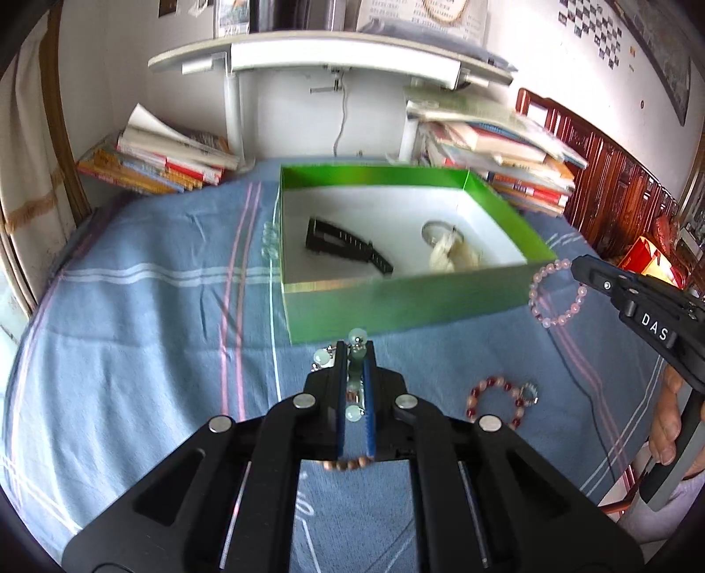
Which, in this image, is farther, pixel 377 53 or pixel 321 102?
pixel 321 102

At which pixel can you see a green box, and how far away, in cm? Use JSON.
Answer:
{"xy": [396, 299], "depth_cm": 20.2}

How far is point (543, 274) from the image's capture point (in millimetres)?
234

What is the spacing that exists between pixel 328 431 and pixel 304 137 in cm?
57.5

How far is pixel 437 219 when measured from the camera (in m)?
0.38

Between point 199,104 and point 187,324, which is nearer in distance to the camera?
point 187,324

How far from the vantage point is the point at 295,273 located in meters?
0.27

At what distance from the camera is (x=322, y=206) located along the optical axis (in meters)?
0.35

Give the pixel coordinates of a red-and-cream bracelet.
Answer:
(499, 401)

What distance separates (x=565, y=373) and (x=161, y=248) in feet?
1.65

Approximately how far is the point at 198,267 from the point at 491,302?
317 mm

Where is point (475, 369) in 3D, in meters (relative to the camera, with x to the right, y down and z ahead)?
(0.112, 0.081, 0.218)

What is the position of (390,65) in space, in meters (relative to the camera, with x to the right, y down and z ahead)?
(0.039, -0.220, 0.213)

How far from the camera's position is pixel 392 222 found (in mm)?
359

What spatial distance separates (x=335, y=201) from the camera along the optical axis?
1.147ft

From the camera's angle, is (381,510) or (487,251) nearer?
(381,510)

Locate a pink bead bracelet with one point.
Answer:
[557,293]

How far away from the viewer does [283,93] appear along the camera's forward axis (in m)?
0.43

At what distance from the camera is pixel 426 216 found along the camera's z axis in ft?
1.24

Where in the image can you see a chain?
[355,342]

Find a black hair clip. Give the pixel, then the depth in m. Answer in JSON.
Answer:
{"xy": [349, 244], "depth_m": 0.289}

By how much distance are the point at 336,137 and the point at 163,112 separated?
0.39 metres

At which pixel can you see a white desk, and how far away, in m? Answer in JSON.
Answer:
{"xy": [330, 56], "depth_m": 0.199}
